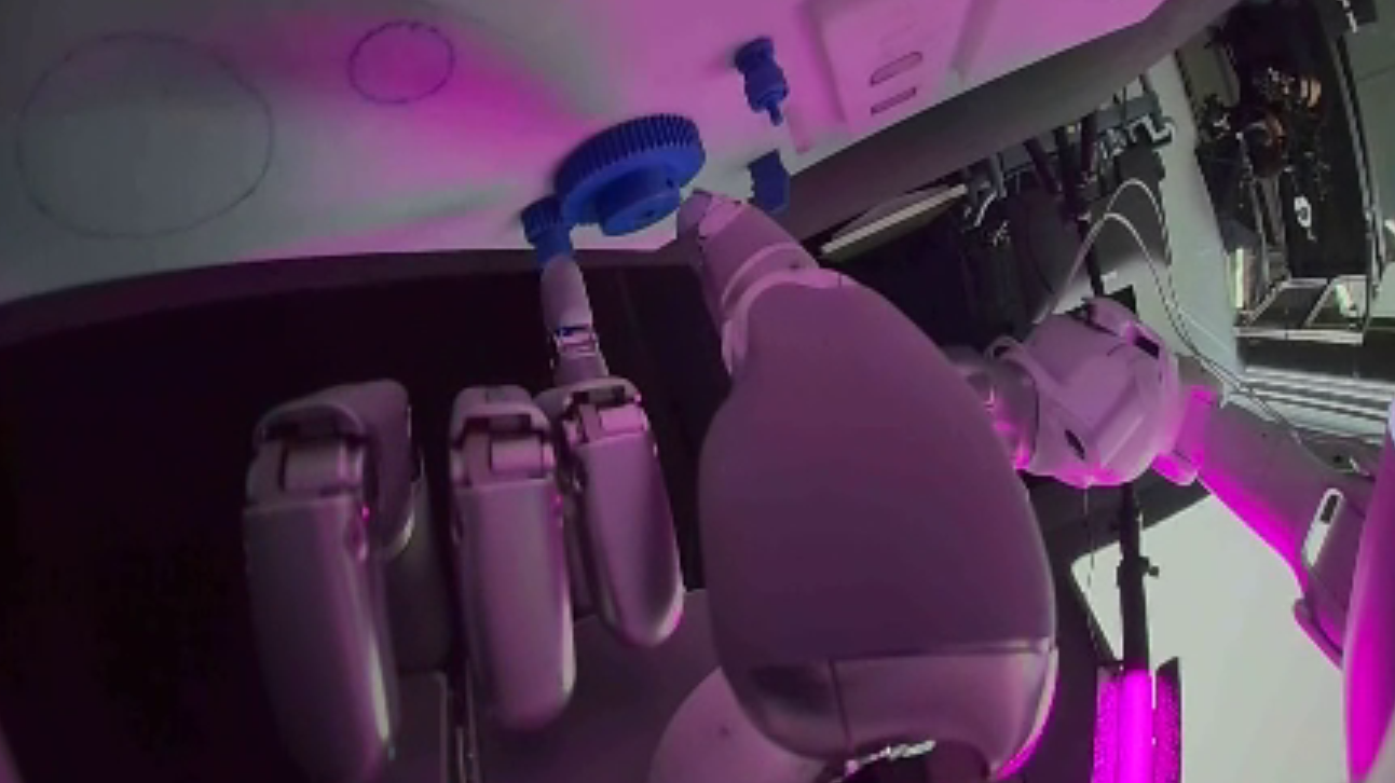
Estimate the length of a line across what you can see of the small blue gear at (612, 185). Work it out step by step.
Real size ≈ 5.8 cm
Edges: (560, 212), (702, 141)
Size in the image = sqrt((702 - 560)^2 + (212 - 141)^2) = 159 px
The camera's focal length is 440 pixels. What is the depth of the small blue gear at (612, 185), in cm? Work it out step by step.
Distance = focal length * real size / size in the image = 440 * 5.8 / 159 = 16.1 cm
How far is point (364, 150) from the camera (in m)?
0.091
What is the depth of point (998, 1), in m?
0.114
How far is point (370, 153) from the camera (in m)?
0.094
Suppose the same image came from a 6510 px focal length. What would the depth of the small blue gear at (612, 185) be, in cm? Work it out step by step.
Distance = focal length * real size / size in the image = 6510 * 5.8 / 159 = 237.5 cm
